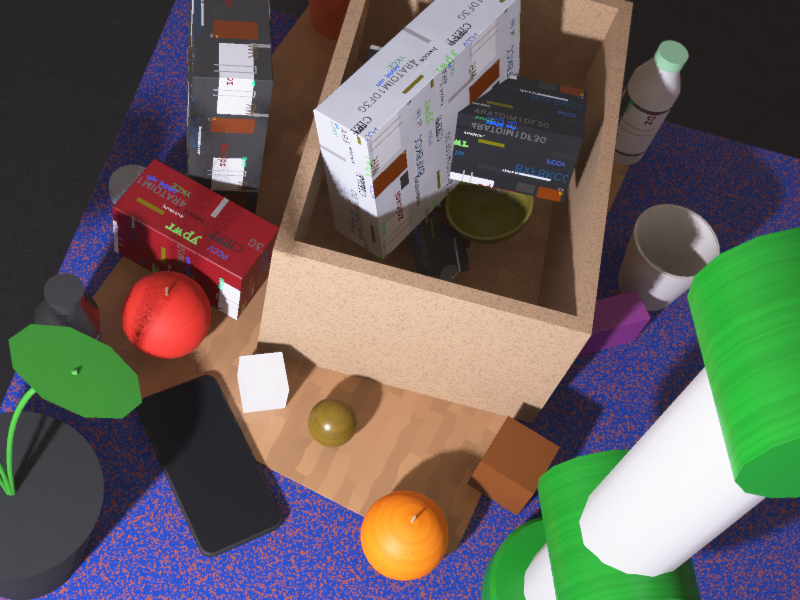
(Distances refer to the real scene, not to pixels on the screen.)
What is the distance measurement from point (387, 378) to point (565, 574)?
0.285m

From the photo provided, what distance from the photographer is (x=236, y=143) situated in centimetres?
102.3

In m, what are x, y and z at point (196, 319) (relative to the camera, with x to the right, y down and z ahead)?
(-0.173, 0.017, 0.997)

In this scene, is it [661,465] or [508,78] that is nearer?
[661,465]

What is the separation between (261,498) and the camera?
98.0cm

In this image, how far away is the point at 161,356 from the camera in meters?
1.005

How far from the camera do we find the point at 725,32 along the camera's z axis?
230.1 centimetres

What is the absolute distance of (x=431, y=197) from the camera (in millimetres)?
1052

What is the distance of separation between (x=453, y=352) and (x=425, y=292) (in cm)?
9.0

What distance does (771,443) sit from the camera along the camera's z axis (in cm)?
56.3

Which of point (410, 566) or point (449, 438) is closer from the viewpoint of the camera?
point (410, 566)

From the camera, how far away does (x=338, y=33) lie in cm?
125.3

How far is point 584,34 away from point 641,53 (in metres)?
1.126

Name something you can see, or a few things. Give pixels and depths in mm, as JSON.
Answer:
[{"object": "cube", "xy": [262, 382], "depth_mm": 1002}, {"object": "cup", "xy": [669, 250], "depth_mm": 1169}]

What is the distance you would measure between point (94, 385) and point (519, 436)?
1.380ft

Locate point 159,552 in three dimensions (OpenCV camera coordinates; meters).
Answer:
(-0.196, 0.205, 0.952)

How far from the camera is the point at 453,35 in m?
0.966
